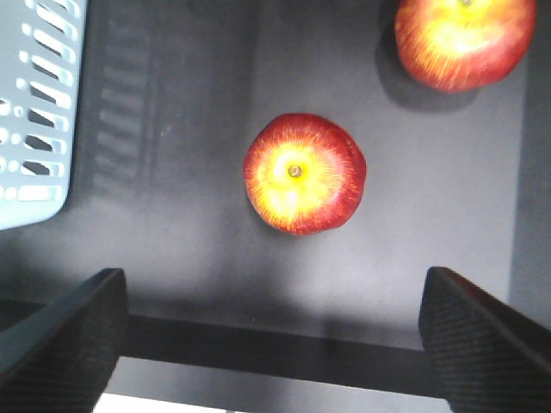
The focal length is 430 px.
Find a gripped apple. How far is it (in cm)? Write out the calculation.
Position in the image: (305, 168)
Edges: (250, 148), (359, 202)
Apparent size = sqrt((359 - 250)**2 + (202 - 148)**2) = 122 px
True size ~ 7.0 cm
Depth = focal length * true size / apparent size = 430 * 7.0 / 122 = 24.7 cm
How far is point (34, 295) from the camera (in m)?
0.332
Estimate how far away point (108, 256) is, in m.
0.329
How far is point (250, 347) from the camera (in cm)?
28.6
